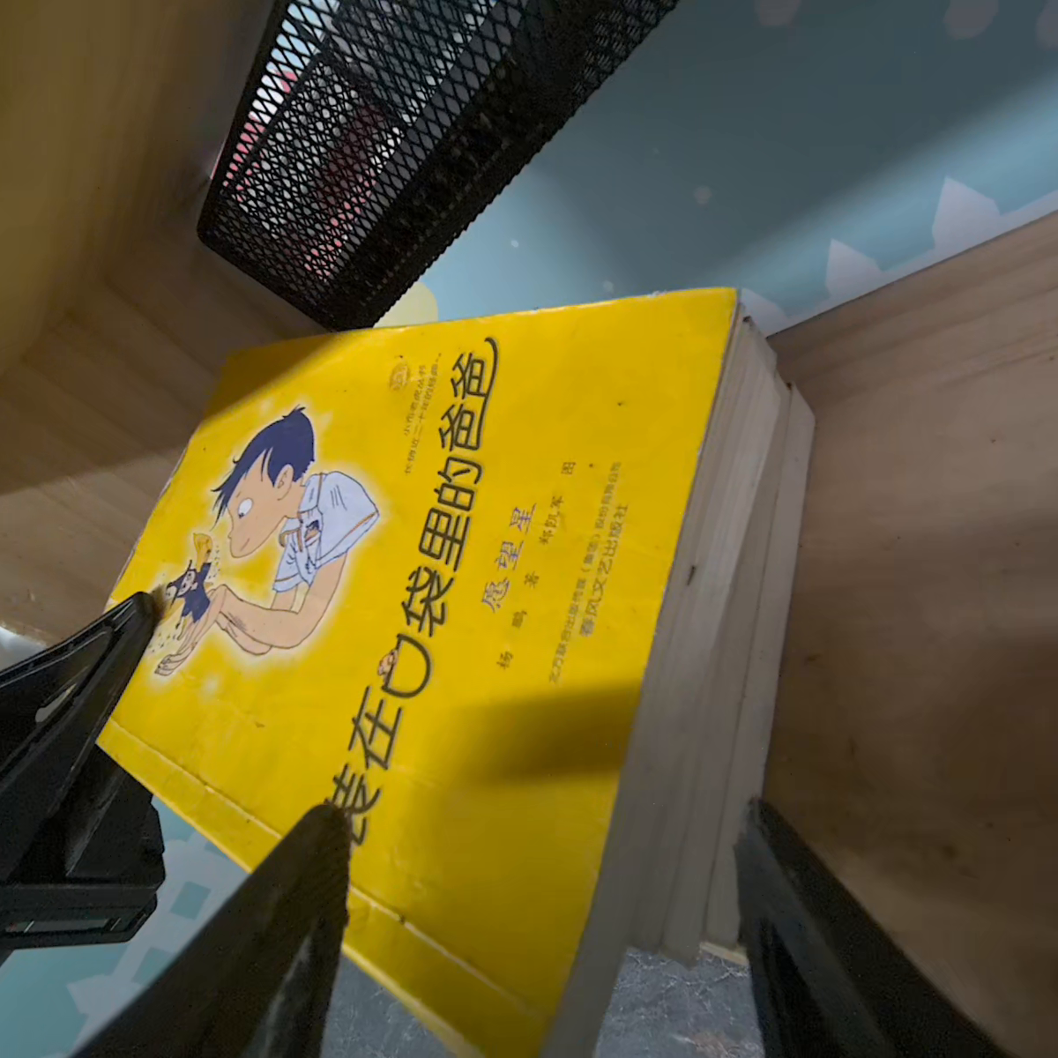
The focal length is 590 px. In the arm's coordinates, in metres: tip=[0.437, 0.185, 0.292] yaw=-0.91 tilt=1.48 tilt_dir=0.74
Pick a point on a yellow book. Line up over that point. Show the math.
Yellow book: at (441, 545)
Going straight down, the gripper lands at: (567, 865)
Gap right in the image ≈ -0.012 m
Gap up in the image ≈ 0.063 m
Image right, in the arm's axes = (cos(yaw), sin(yaw)) = (cos(-0.91), sin(-0.91)) = (0.614, -0.790)
Image up, in the arm's axes = (-sin(yaw), cos(yaw)) = (0.790, 0.614)
Move = gap right × image right + gap up × image up = -0.012 × (0.614, -0.790) + 0.063 × (0.790, 0.614) = (0.042, 0.048) m
Goal = tip + move = (0.437, 0.185) + (0.042, 0.048) = (0.479, 0.233) m
Distance to move = √(0.042² + 0.048²) = 0.064 m
Lined up before the move (within 0.02 m)? 0.064 ≥ 0.02, so no
